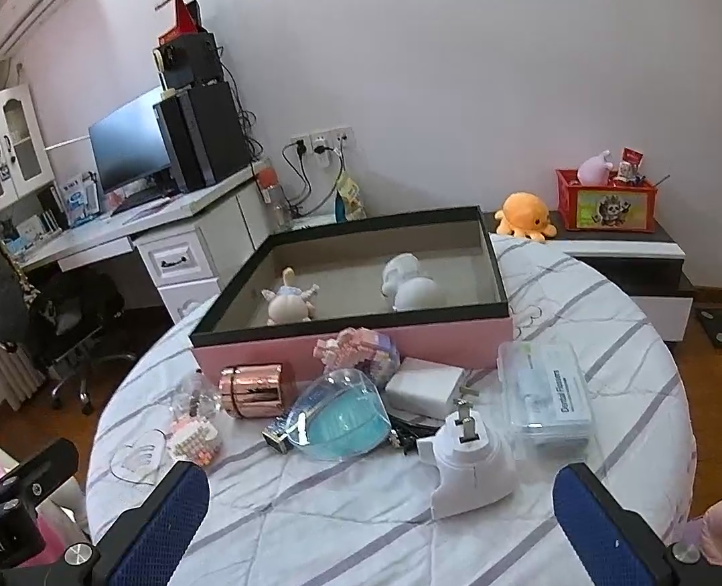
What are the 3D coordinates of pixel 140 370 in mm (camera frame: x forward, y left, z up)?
(426, 257, -83)

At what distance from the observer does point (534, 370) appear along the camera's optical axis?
262 mm

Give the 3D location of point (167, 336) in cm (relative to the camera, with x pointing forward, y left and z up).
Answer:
(48.9, 24.9, -5.0)

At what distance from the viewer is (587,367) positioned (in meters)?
0.290

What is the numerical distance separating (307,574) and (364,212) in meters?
1.432

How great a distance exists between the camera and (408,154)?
1.476 meters

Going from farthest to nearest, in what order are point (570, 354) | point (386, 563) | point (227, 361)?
point (227, 361) → point (570, 354) → point (386, 563)

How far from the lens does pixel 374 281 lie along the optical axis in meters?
0.482

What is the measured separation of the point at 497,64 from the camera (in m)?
1.225

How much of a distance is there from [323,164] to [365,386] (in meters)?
1.409

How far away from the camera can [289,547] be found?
0.212 meters

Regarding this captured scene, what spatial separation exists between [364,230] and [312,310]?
0.146 m

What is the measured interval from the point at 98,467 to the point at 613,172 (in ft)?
5.140

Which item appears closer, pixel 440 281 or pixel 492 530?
pixel 492 530

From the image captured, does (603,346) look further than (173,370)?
No

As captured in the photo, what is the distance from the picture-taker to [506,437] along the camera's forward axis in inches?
9.96

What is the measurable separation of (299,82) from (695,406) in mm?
1779

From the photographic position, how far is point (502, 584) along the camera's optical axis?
164 millimetres

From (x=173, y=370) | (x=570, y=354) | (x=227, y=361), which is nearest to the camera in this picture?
(x=570, y=354)

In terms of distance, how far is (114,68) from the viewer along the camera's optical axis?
5.012 feet

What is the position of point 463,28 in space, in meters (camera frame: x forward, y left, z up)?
(1.191, -0.337, 0.935)

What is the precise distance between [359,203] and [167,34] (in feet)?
3.274

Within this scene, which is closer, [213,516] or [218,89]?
[213,516]
